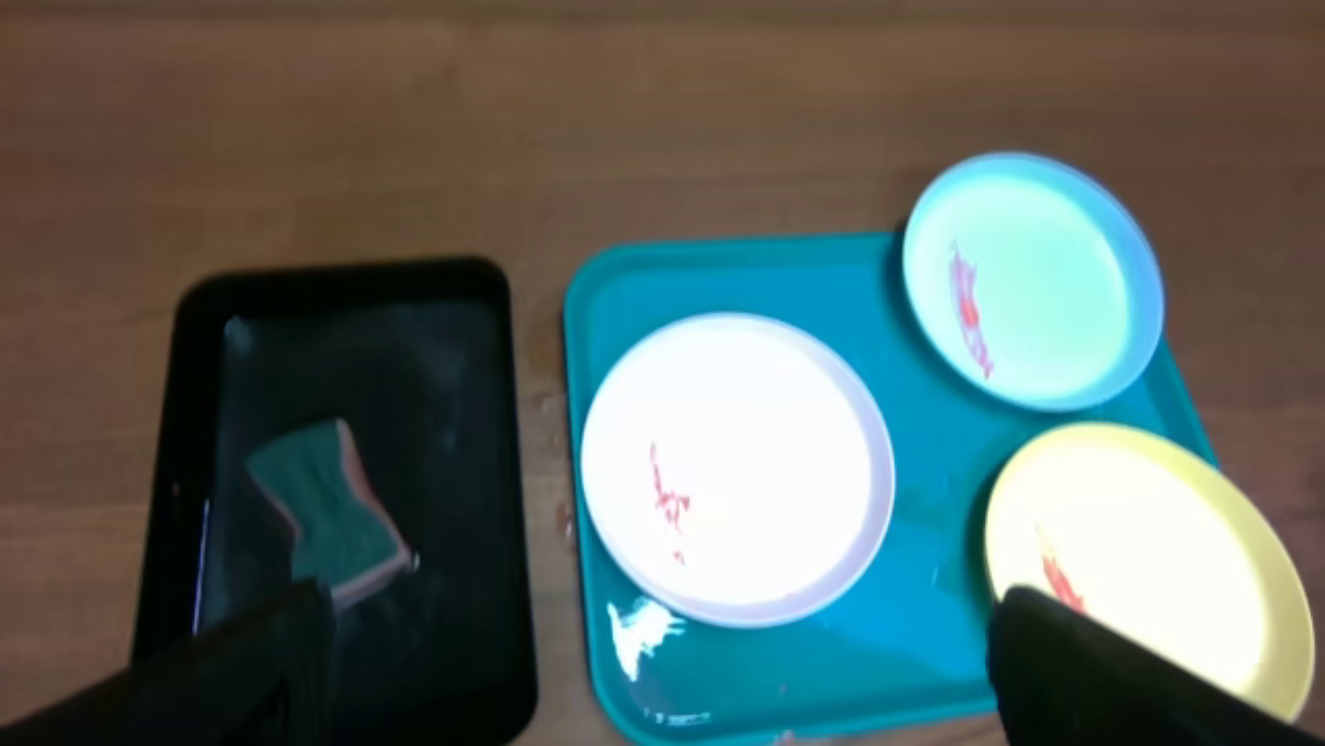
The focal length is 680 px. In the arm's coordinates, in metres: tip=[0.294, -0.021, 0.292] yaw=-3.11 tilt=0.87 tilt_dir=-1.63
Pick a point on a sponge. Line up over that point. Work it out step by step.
Sponge: at (305, 469)
Spot straight below the gripper: (600, 649)
Gap right in the picture ~ -0.161 m
Gap up in the picture ~ 0.086 m
Picture right, in the arm's axes = (cos(yaw), sin(yaw)) = (cos(-3.11), sin(-3.11)) = (-1.000, -0.032)
Picture up, in the arm's axes = (-sin(yaw), cos(yaw)) = (0.032, -1.000)
Move = gap right * picture right + gap up * picture up = -0.161 * (-1.000, -0.032) + 0.086 * (0.032, -1.000) = (0.164, -0.081) m
Goal = tip + move = (0.294, -0.021) + (0.164, -0.081) = (0.458, -0.102) m
Length of the move = sqrt(0.164**2 + (-0.081)**2) = 0.183 m
Already lined up (within 0.02 m)? 0.183 >= 0.02, so no
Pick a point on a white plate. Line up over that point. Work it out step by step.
White plate: at (733, 448)
Spot straight below the gripper: (600, 649)
Gap right in the picture ~ 0.077 m
Gap up in the picture ~ 0.116 m
Picture right, in the arm's axes = (cos(yaw), sin(yaw)) = (cos(-3.11), sin(-3.11)) = (-1.000, -0.032)
Picture up, in the arm's axes = (-sin(yaw), cos(yaw)) = (0.032, -1.000)
Move = gap right * picture right + gap up * picture up = 0.077 * (-1.000, -0.032) + 0.116 * (0.032, -1.000) = (-0.073, -0.118) m
Goal = tip + move = (0.294, -0.021) + (-0.073, -0.118) = (0.221, -0.139) m
Length of the move = sqrt((-0.073)**2 + (-0.118)**2) = 0.139 m
Already lined up (within 0.02 m)? 0.139 >= 0.02, so no
